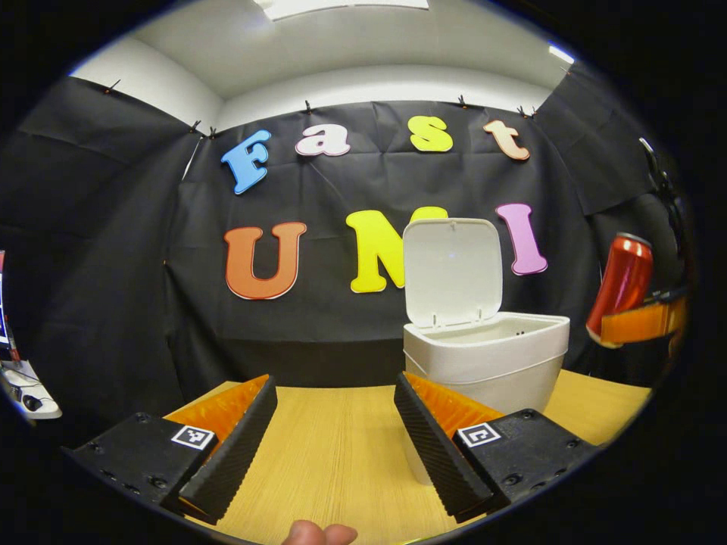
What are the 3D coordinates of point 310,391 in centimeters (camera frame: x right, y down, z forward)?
(-14.1, 38.4, 59.8)

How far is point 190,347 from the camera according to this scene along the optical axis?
65.4cm

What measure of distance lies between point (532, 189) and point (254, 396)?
3.478 ft

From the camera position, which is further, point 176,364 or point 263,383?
point 176,364

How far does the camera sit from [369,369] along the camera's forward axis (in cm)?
68.5

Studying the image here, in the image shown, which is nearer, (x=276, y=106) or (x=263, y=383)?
(x=263, y=383)

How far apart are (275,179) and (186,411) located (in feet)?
2.89

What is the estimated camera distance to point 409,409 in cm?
11.3

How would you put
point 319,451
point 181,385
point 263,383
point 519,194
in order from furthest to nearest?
1. point 519,194
2. point 181,385
3. point 319,451
4. point 263,383

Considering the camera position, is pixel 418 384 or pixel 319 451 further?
pixel 319 451

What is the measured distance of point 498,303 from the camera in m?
0.37

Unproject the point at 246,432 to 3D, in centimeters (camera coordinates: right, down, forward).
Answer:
(-5.0, 8.3, 7.7)

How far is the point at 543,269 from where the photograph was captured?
27.38 inches

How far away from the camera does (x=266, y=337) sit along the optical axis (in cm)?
68.8

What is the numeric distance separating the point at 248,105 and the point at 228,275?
3.368ft

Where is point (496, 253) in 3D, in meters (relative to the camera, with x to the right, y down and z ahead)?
(0.229, -0.037, 0.370)

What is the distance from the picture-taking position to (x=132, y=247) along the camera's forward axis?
0.51m

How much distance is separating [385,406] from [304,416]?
0.637 feet

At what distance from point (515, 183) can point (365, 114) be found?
69.0cm

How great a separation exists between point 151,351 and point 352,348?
68.8cm

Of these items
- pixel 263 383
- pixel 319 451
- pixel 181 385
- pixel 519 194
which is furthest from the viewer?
pixel 519 194

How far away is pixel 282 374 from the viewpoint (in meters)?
0.68

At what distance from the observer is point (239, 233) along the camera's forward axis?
2.436 feet
